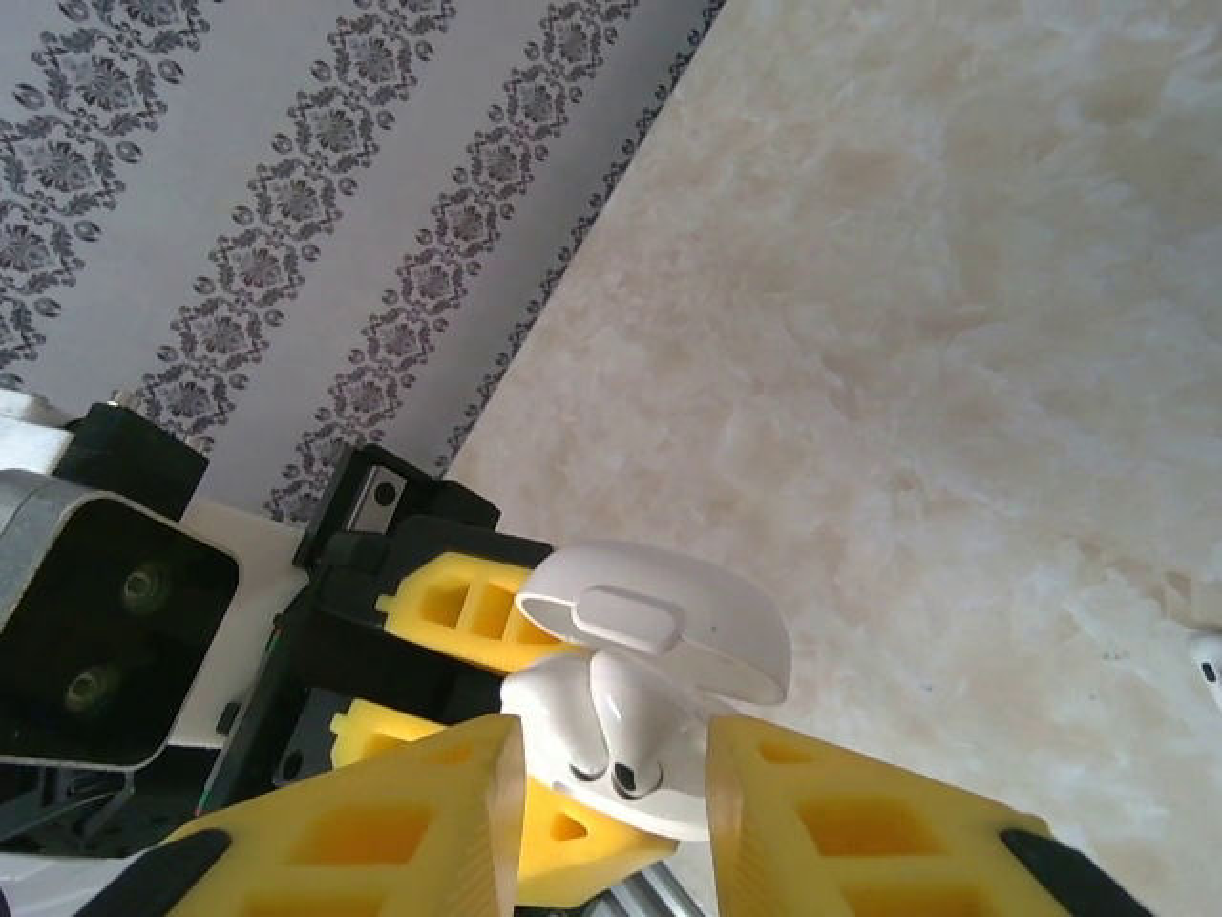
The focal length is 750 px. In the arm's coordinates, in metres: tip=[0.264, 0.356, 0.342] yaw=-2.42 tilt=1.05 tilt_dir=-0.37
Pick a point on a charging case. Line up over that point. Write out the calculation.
Charging case: at (694, 625)
Going straight down, the gripper lands at: (1079, 786)
Error right in the image ≈ 0.005 m (measured parallel to the ground, though from here the point appears left of the landing spot)
Error up in the image ≈ 0.017 m
Image right, in the arm's axes = (cos(yaw), sin(yaw)) = (cos(-2.42), sin(-2.42)) = (-0.751, -0.661)
Image up, in the arm's axes = (-sin(yaw), cos(yaw)) = (0.661, -0.751)
Move = error right × image right + error up × image up = 0.005 × (-0.751, -0.661) + 0.017 × (0.661, -0.751) = (0.007, -0.016) m
New position = tip + move = (0.264, 0.356) + (0.007, -0.016) = (0.271, 0.340) m
Distance to move = √(0.007² + (-0.016)²) = 0.017 m
Already lined up (within 0.02 m)? 0.017 < 0.02, so yes
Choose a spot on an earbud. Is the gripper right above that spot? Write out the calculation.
Earbud: at (548, 692)
Going straight down, the gripper lands at: (1079, 786)
Error right in the image ≈ -0.018 m
Error up in the image ≈ 0.009 m
Image right, in the arm's axes = (cos(yaw), sin(yaw)) = (cos(-2.42), sin(-2.42)) = (-0.751, -0.661)
Image up, in the arm's axes = (-sin(yaw), cos(yaw)) = (0.661, -0.751)
Move = error right × image right + error up × image up = -0.018 × (-0.751, -0.661) + 0.009 × (0.661, -0.751) = (0.019, 0.005) m
New position = tip + move = (0.264, 0.356) + (0.019, 0.005) = (0.283, 0.361) m
Distance to move = √(0.019² + 0.005²) = 0.01965 m
Lined up (within 0.02 m)? 0.01965 < 0.02, so yes
